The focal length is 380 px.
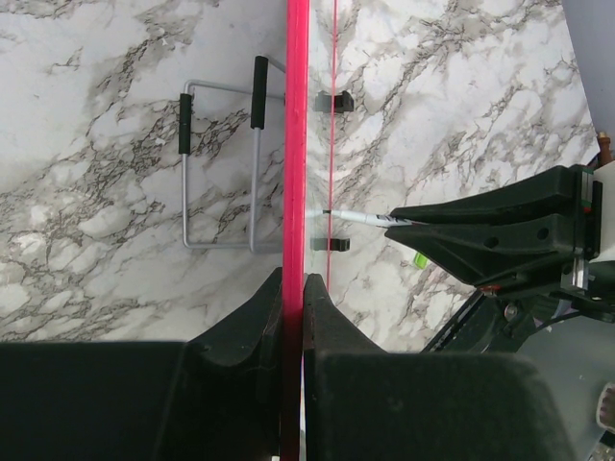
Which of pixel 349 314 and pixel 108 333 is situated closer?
pixel 108 333

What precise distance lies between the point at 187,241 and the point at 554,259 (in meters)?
0.29

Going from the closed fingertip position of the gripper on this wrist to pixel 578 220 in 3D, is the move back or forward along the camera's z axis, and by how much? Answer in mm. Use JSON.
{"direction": "forward", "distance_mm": 65}

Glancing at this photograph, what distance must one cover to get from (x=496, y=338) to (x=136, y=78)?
59.7cm

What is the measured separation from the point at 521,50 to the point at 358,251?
1.331 ft

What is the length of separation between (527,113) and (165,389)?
67.5 cm

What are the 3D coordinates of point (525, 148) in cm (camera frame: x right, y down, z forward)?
(33.5, -13.5, 58.1)

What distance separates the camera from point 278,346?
3.43 inches

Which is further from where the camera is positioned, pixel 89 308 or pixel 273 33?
pixel 273 33

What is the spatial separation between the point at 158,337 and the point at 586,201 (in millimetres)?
350

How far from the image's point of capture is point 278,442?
94mm

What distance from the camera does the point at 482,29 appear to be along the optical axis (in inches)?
20.19

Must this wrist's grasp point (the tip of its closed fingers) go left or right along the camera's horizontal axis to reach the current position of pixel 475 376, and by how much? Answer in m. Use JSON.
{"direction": "right", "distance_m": 0.021}

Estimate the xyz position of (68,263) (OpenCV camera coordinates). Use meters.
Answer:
(-0.201, 0.024, 0.311)

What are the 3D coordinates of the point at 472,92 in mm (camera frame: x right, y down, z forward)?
(224, -196, 514)

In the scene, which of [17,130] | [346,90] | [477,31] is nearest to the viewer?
[17,130]

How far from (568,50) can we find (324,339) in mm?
750

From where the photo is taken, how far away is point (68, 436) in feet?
0.10

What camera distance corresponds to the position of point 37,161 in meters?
0.29

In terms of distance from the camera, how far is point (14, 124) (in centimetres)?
28.6

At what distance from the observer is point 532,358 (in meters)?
0.63

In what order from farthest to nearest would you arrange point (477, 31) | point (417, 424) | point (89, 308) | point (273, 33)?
1. point (477, 31)
2. point (273, 33)
3. point (89, 308)
4. point (417, 424)

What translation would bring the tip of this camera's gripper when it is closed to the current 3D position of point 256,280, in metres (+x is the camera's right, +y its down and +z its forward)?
(-0.049, 0.028, 0.238)

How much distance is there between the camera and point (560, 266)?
226 mm

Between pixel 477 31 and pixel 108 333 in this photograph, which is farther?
pixel 477 31

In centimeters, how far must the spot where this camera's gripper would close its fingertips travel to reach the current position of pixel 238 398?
9.8

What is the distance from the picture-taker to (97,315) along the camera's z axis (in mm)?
324
